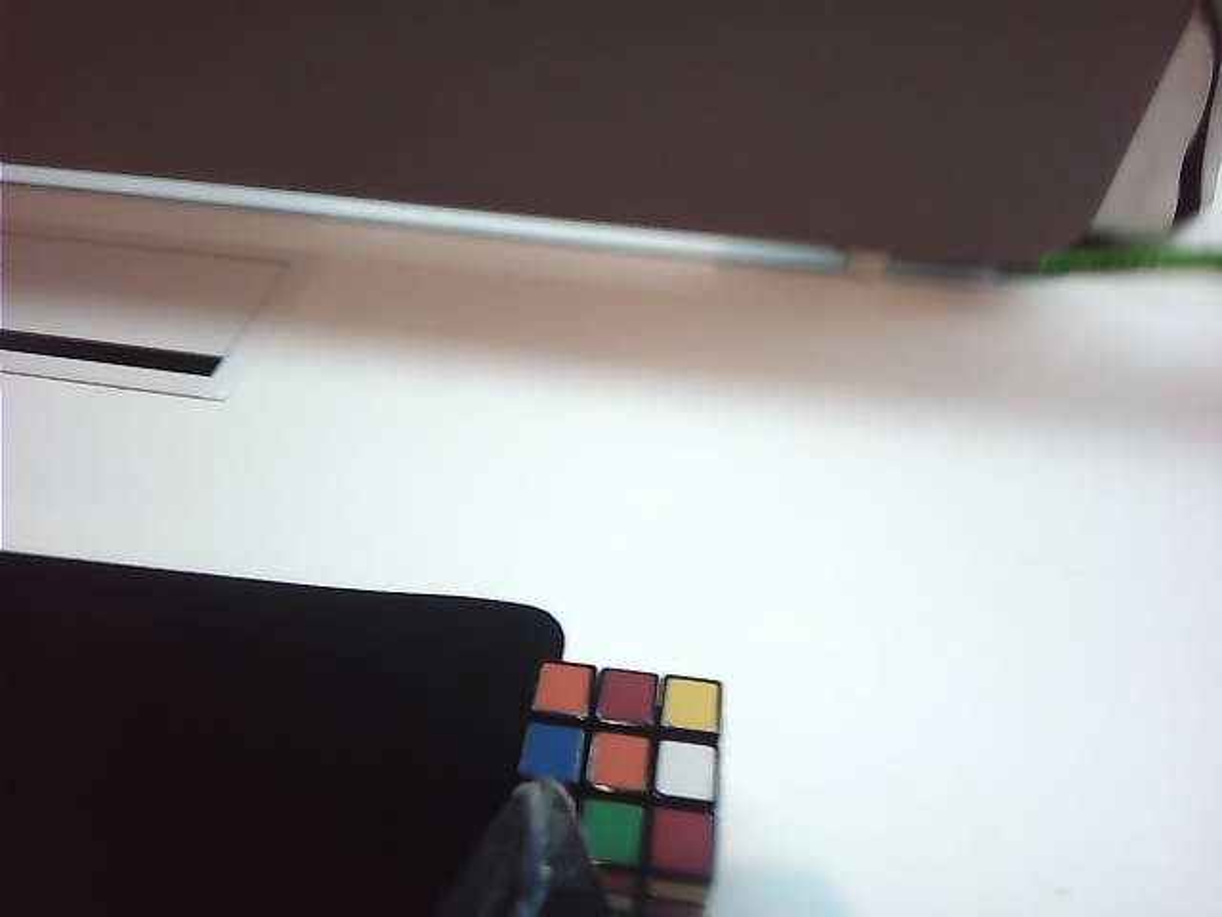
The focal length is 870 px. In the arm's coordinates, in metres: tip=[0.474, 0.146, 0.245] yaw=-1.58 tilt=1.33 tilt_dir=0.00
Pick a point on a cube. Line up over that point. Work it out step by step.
Cube: at (632, 767)
Where the gripper would land: below the picture
Gap right in the picture ≈ 0.007 m
Gap up in the picture ≈ 0.067 m
Picture right, in the arm's axes = (cos(yaw), sin(yaw)) = (cos(-1.58), sin(-1.58)) = (-0.009, -1.000)
Picture up, in the arm's axes = (-sin(yaw), cos(yaw)) = (1.000, -0.009)
Move = gap right * picture right + gap up * picture up = 0.007 * (-0.009, -1.000) + 0.067 * (1.000, -0.009) = (0.067, -0.008) m
Goal = tip + move = (0.474, 0.146) + (0.067, -0.008) = (0.541, 0.138) m
Distance to move = sqrt(0.067^2 + (-0.008)^2) = 0.067 m
Already lined up (within 0.02 m)? 0.067 >= 0.02, so no
